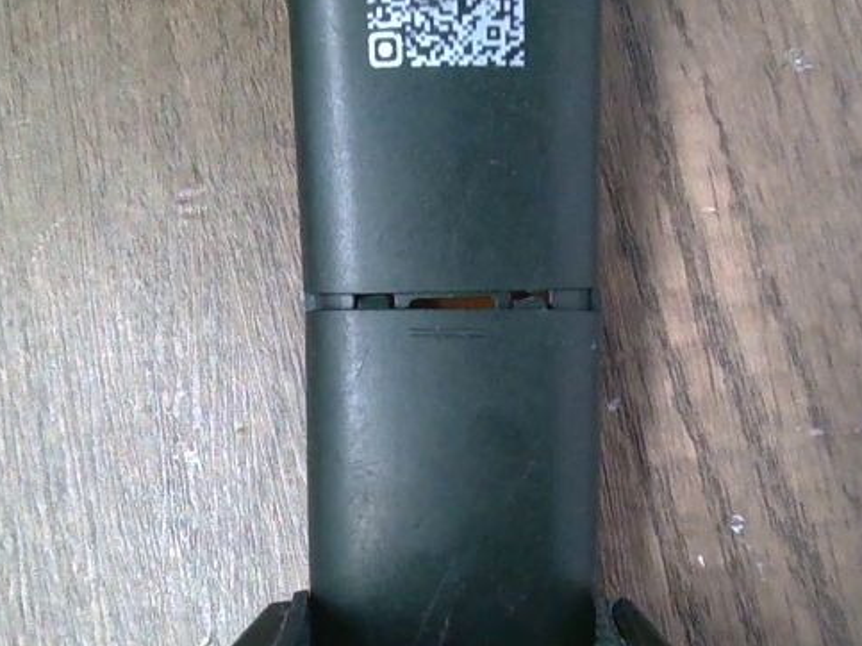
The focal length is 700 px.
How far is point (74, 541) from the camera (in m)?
0.115
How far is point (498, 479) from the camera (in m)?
0.086
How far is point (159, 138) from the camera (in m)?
0.119
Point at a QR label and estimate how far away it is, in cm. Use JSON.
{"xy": [434, 16], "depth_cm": 8.0}
